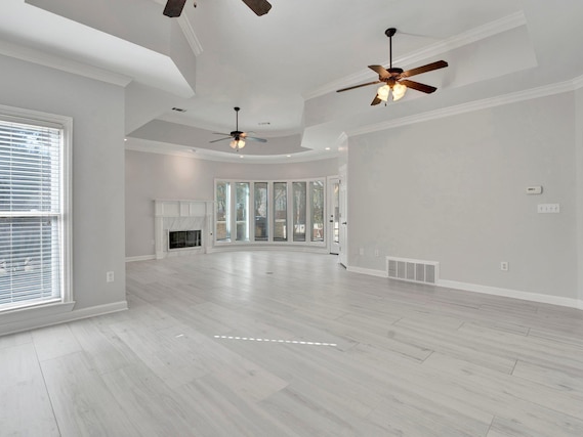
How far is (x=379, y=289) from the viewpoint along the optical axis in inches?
186

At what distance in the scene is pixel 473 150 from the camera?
181 inches

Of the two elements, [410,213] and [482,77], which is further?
[410,213]

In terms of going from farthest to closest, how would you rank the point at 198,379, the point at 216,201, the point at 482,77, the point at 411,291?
1. the point at 216,201
2. the point at 411,291
3. the point at 482,77
4. the point at 198,379

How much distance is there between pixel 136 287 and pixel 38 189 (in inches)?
88.1

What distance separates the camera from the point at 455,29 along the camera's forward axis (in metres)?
3.62

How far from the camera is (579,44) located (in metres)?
3.05

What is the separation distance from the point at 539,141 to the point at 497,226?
1.22 meters

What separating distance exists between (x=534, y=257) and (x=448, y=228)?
110 centimetres

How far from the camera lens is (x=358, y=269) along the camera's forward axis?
19.7ft

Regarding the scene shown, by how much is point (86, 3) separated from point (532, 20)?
3.90 m

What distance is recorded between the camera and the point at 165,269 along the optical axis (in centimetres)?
614

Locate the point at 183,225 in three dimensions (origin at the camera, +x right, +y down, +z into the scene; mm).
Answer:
(-3049, 206, 8276)

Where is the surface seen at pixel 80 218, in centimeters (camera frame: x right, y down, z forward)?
(-237, 0, 323)

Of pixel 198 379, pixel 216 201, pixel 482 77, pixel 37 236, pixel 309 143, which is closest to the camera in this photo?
pixel 198 379

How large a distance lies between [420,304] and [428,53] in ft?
10.9

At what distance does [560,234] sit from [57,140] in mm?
6104

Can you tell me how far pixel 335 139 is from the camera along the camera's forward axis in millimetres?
6818

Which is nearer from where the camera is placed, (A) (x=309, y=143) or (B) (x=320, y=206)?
(A) (x=309, y=143)

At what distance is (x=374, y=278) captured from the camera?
545 centimetres

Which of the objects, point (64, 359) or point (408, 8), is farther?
point (408, 8)

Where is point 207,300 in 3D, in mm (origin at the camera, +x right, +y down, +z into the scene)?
(-1154, 1120, 4019)

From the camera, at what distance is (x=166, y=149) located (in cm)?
779
